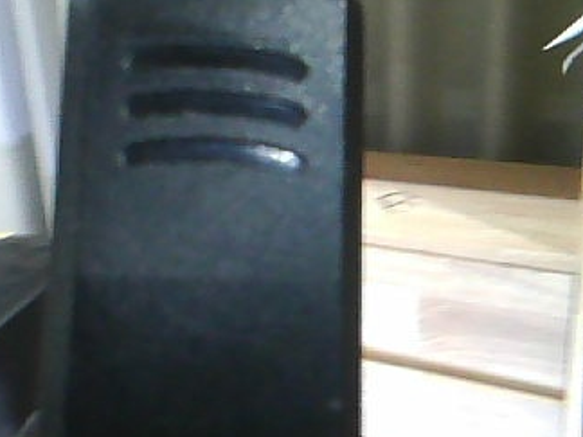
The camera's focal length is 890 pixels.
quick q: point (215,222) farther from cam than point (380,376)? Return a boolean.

false

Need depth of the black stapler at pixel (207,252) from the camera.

I'd say 3.5 inches.

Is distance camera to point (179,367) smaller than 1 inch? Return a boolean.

false

